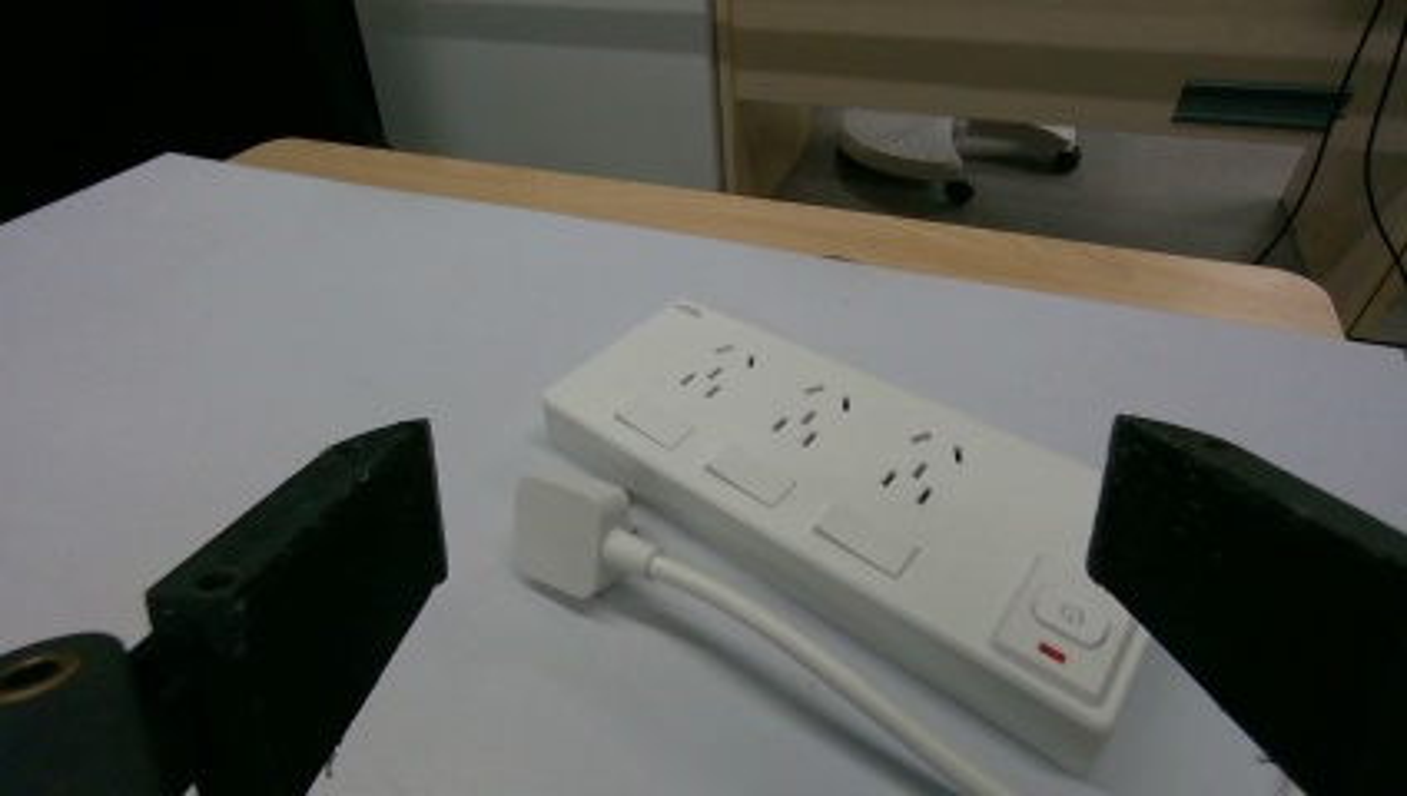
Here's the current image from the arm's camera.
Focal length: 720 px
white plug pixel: (569, 535)
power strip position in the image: (831, 499)
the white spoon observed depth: Can't see any white spoon
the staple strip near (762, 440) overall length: No staple strip in view
